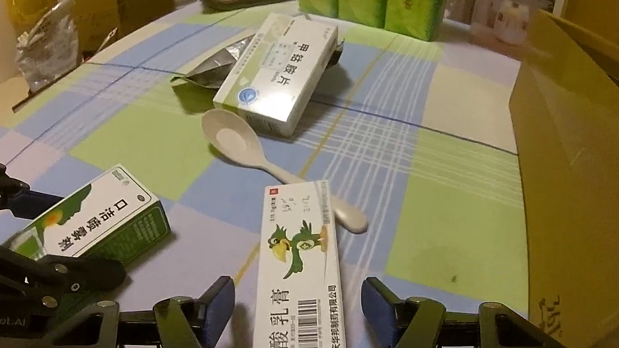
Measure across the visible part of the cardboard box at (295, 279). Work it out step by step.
Physical size ~ 3.3 cm
Edge pixels: (258, 281), (339, 278)
Size in the image = sqrt((339 - 258)**2 + (281 - 278)**2) = 81 px
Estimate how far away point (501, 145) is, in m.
0.283
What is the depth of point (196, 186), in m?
0.238
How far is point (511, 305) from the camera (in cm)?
17.0
